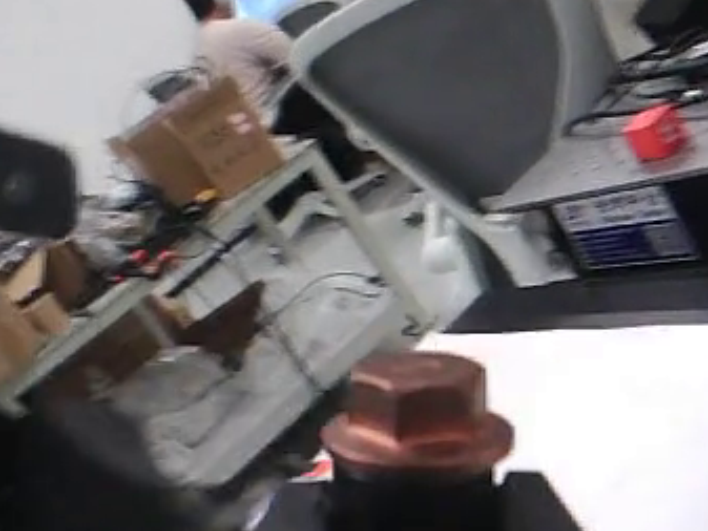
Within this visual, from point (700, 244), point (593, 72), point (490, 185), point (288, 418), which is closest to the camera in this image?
point (700, 244)

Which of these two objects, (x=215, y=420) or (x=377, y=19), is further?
(x=215, y=420)

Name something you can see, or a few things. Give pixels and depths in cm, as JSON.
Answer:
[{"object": "copper bolt", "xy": [419, 418], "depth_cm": 10.7}]

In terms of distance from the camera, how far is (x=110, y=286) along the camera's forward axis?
281.0 cm

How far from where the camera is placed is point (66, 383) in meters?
3.051

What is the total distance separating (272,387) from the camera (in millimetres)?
2987

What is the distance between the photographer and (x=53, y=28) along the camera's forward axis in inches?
185.37

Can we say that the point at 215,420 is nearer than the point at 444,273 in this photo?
No

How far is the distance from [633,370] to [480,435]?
590mm

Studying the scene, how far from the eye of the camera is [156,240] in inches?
113.04

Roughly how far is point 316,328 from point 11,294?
2.999ft

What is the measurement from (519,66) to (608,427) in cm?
79.9

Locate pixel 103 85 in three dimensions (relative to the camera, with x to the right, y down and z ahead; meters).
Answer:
(-1.131, -0.820, 4.785)

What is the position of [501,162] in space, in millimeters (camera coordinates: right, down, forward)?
(216, -151, 1504)

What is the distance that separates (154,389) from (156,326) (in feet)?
0.808

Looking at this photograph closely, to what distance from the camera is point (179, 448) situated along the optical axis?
2937mm

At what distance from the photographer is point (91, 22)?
188.22 inches

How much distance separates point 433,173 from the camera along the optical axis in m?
1.575
